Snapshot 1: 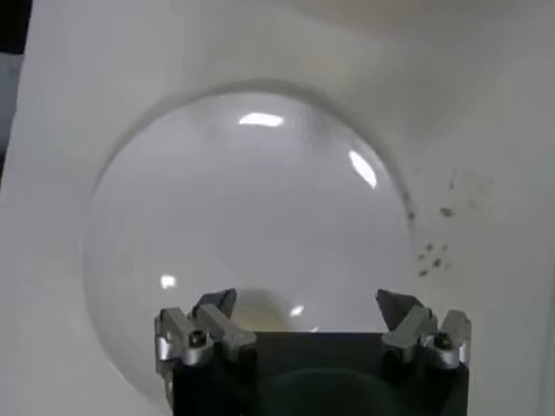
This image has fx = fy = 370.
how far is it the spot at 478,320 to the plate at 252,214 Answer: 0.285 m.
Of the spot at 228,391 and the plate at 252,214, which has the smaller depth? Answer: The spot at 228,391.
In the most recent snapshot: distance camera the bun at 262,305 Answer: 0.378 m.
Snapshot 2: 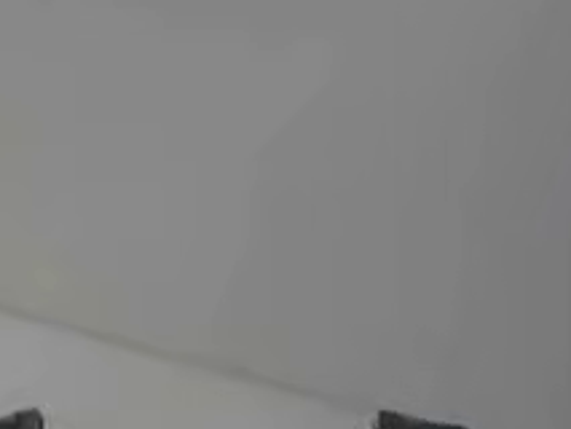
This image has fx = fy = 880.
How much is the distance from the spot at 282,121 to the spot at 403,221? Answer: 0.096 m.
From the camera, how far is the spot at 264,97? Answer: 0.543 m.
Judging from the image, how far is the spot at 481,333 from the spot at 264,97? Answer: 0.199 m.
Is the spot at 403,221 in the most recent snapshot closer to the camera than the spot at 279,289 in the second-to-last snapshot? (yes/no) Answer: No.
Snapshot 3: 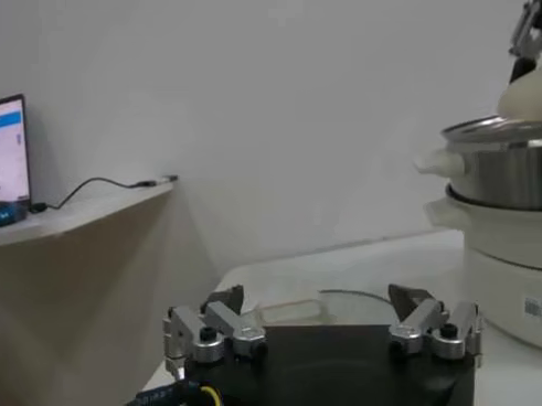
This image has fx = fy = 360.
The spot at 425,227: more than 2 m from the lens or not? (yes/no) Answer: No.
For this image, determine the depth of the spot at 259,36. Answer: 0.700 m.
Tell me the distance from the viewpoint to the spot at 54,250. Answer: 0.894 m.
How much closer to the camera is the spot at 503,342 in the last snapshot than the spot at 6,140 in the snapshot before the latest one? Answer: 0.207 m.
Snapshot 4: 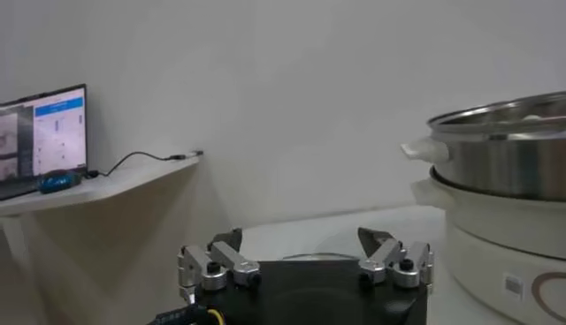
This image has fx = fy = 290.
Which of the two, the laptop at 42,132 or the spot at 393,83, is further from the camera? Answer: The laptop at 42,132.
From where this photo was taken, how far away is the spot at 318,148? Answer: 0.713 m.
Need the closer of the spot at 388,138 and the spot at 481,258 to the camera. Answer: The spot at 481,258.
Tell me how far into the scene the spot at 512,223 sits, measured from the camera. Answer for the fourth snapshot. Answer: 0.282 m.
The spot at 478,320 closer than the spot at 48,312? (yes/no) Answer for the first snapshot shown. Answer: No.
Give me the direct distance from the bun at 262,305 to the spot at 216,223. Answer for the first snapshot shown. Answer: 0.096 m.
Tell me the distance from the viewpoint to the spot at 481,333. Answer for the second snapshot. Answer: 0.564 m.
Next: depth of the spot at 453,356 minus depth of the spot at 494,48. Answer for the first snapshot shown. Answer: -0.267 m.
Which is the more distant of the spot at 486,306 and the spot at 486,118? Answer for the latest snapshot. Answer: The spot at 486,118.
